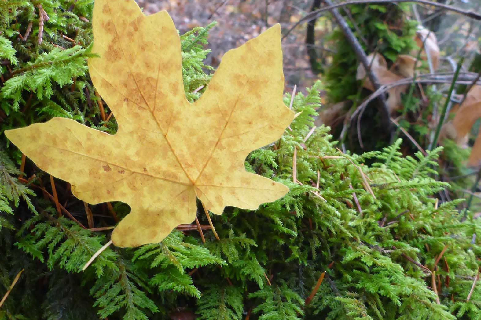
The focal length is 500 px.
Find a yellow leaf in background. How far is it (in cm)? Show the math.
Pixel: (165, 124)
Opposite edges: (7, 135), (291, 114)
Span in pixels = √((291 - 7)² + (135 - 114)²) = 285 px
Real span ≈ 11.0 cm
Distance = focal length · real span / span in pixels = 500 · 11.0 / 285 = 19.3 cm
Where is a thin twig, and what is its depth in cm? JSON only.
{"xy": [396, 1], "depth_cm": 39.5}
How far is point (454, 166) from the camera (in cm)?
57.9
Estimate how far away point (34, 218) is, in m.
0.201
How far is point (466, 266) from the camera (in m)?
0.238
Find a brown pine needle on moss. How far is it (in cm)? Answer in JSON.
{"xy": [2, 301], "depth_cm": 20.2}
